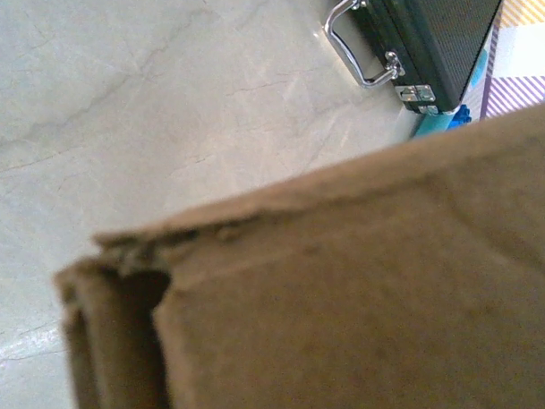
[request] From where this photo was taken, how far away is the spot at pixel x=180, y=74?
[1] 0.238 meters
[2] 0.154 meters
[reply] 1
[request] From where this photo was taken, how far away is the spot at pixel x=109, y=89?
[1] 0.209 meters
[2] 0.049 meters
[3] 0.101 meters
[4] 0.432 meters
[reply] 1
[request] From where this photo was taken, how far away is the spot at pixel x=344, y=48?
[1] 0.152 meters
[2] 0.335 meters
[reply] 2
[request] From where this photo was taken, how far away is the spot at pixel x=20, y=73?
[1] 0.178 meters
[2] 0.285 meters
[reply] 1
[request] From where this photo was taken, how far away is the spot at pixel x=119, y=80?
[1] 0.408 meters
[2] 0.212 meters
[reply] 2
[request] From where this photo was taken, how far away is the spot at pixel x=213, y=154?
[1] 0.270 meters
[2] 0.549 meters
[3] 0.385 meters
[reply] 1
